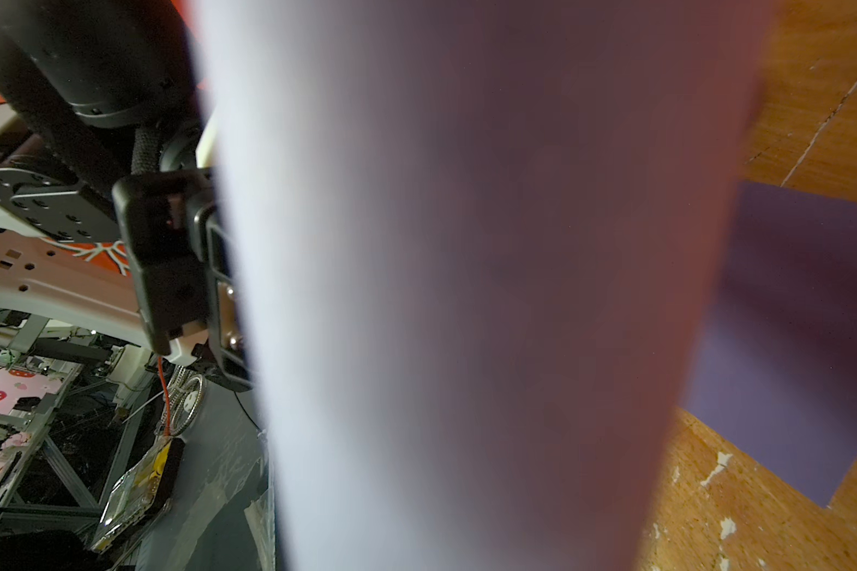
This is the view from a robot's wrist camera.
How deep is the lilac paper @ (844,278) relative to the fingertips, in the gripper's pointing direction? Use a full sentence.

Ignoring sideways offset, the lilac paper @ (844,278) is ahead of the fingertips along the tool axis by 10.8 centimeters.

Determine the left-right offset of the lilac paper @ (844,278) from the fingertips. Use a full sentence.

Lining my fingers up with the lilac paper @ (844,278) takes a sideways move of 21.4 centimeters to the right.

